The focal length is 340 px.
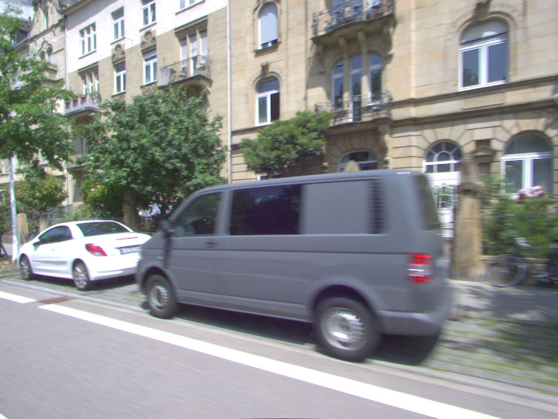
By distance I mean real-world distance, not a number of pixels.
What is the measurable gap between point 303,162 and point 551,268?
8.53 metres

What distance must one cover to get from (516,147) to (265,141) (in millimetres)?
8841

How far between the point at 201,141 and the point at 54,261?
22.9 feet

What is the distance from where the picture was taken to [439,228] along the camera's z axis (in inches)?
136

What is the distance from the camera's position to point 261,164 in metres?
12.7

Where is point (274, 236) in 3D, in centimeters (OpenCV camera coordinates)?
(-5, 31, 406)

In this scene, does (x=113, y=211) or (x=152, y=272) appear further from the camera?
(x=113, y=211)

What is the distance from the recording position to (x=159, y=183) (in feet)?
38.6

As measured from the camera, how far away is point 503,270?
21.5 feet

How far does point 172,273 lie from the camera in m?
4.96

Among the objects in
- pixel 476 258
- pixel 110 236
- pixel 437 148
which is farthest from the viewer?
pixel 437 148

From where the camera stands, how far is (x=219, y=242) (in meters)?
4.49

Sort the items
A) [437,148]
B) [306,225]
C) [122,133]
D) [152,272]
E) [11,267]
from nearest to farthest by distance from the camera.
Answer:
[306,225] → [152,272] → [11,267] → [122,133] → [437,148]

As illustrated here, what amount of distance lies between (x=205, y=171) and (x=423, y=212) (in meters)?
9.78

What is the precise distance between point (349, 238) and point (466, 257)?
15.1 ft

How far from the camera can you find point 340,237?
142 inches

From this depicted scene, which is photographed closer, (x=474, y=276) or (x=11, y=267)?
(x=474, y=276)

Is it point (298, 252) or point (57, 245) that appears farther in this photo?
point (57, 245)

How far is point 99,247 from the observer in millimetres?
7117

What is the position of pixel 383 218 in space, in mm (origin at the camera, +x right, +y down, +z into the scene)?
(1035, 89, 3406)

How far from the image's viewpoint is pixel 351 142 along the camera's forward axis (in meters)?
14.3

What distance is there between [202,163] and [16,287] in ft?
20.4

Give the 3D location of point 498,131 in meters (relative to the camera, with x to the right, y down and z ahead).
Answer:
(7.42, -2.53, 11.63)
